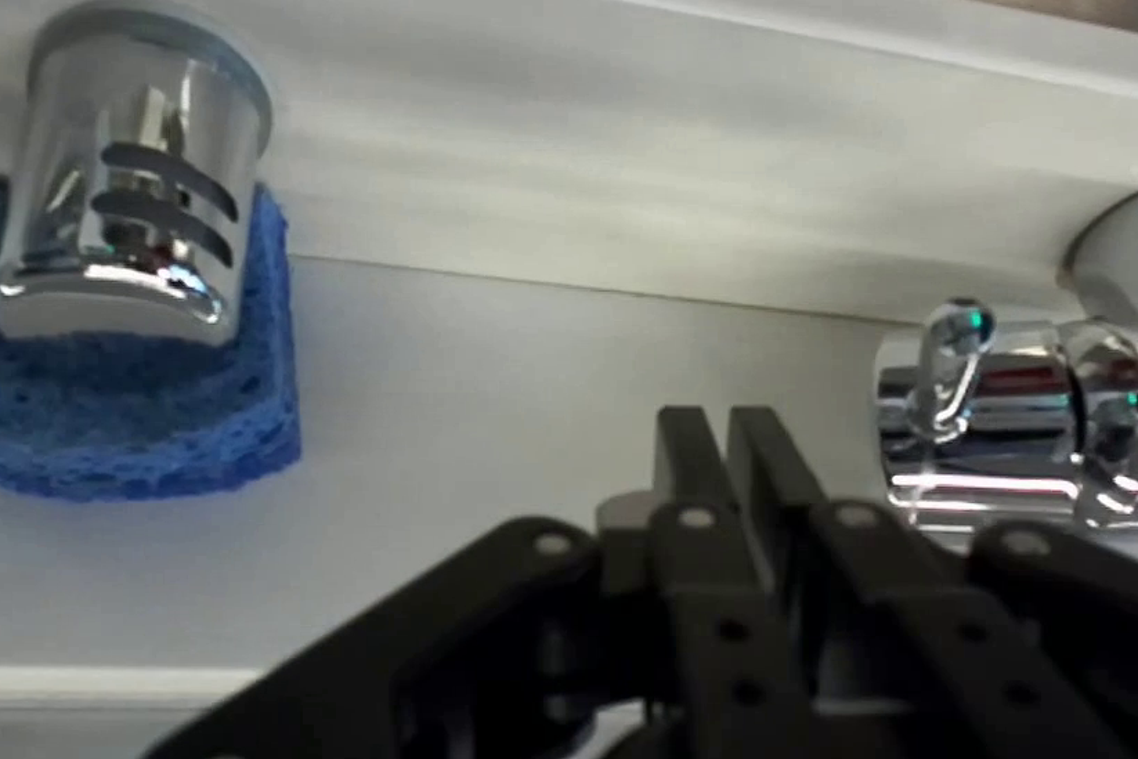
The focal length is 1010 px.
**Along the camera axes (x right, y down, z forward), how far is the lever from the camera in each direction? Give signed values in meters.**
(0.084, 0.001, 0.204)

